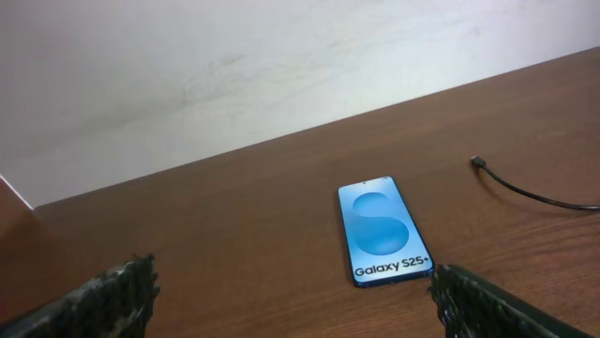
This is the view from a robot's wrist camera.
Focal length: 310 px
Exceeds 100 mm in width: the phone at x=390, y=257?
no
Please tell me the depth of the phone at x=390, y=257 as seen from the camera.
approximately 291 mm
